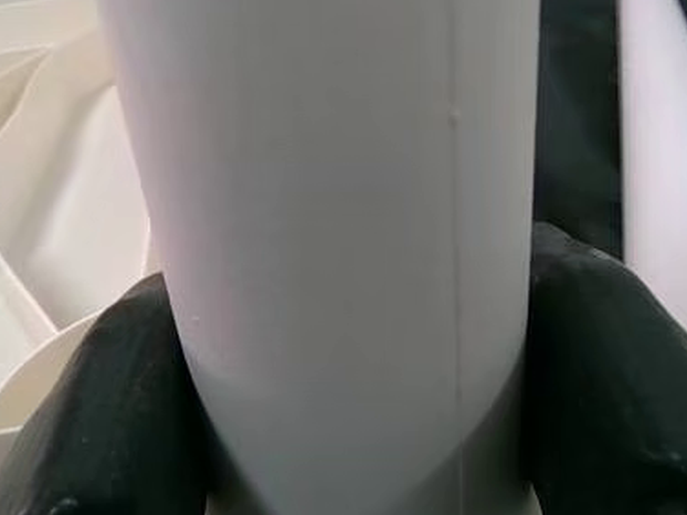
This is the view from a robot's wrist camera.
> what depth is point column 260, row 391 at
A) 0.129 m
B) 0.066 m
B
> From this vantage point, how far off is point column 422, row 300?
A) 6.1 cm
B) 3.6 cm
A
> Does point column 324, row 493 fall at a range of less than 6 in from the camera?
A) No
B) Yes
B
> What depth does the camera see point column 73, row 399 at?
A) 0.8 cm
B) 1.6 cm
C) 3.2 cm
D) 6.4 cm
D
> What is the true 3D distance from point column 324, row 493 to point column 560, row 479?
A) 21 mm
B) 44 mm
A
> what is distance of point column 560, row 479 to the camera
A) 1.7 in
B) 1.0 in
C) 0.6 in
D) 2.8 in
D
